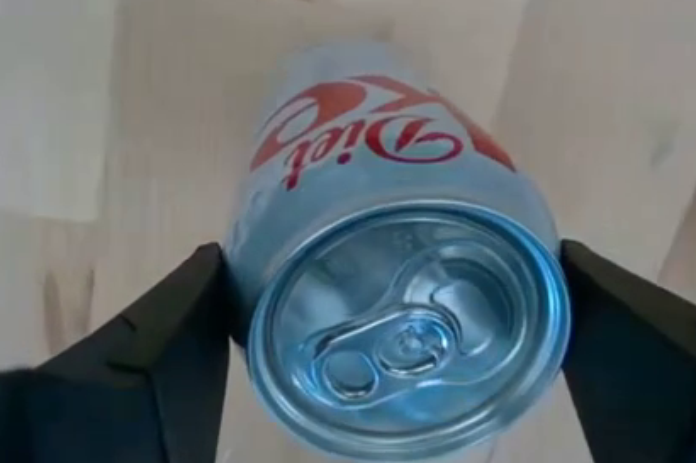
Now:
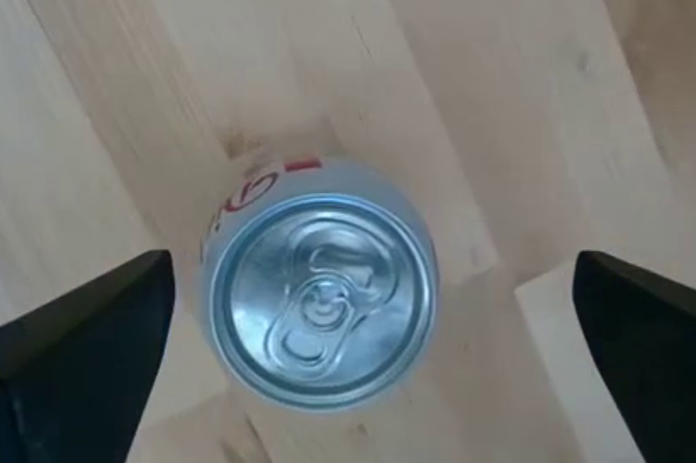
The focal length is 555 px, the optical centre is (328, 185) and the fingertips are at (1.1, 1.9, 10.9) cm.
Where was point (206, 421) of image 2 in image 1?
[45, 241]
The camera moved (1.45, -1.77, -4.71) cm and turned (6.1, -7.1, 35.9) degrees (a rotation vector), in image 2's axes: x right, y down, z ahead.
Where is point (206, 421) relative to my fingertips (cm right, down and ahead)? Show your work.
Same point in image 1: (45, 241)
Lens distortion: small
Without the rotation = (45, 241) rotated by (-6.1, 7.1, -35.9) degrees = (217, 427)
Disparity in x = 217 - 206 = 11 px
Pixels from centre = 217 - 328 = -111 px
Depth = (focal length * move right - pixels from centre * move ahead) / disparity = (555 * 1.45 - (-111) * (-4.71)) / 11 = (804.75 - 522.81) / 11 = 281.94 / 11 = 25.6 cm
Right of the camera = (x - centre x) * depth / focal length = (206 - 328) * 25.6 / 555 = -5.6 cm
Down from the camera = (y - centre y) * depth / focal length = (421 - 185) * 25.6 / 555 = 10.9 cm
From the fingertips = (right, down, depth) - fingertips = (-5.6, 10.9, 25.6) - (1.1, 1.9, 10.9) = (-6.7, 9.0, 14.7) cm
Between the fingers? no
